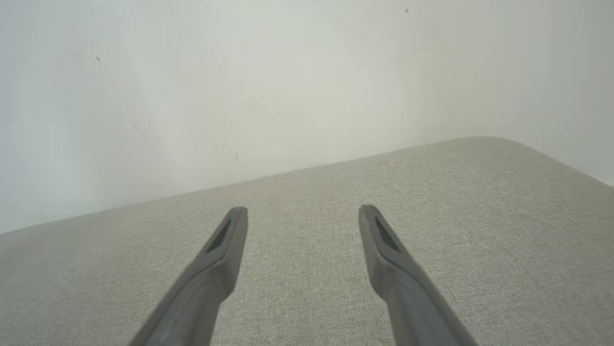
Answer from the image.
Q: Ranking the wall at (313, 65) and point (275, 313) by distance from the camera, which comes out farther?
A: the wall at (313, 65)
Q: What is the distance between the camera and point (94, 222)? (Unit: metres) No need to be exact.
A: 0.43 metres
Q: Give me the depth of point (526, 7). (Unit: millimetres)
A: 518 millimetres
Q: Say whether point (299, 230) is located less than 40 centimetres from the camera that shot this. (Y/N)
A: Y
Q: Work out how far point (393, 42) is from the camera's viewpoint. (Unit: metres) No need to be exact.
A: 0.54 metres
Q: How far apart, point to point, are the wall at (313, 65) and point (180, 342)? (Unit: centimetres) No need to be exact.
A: 56 centimetres
